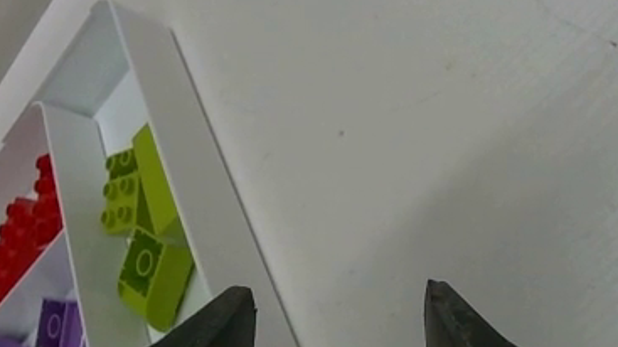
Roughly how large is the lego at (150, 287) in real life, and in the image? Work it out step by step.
Physical size ≈ 3.9 cm
Edges: (141, 315), (165, 243)
Size in the image = √((165 − 141)² + (315 − 243)²) = 76 px
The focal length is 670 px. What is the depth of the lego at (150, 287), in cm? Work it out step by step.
Depth = focal length × physical size ÷ size in the image = 670 × 3.9 ÷ 76 = 34.4 cm
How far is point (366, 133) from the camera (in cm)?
29.7
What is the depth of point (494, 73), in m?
0.263
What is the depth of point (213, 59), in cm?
38.0
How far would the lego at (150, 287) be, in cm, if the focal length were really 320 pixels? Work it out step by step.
Depth = focal length × physical size ÷ size in the image = 320 × 3.9 ÷ 76 = 16.4 cm
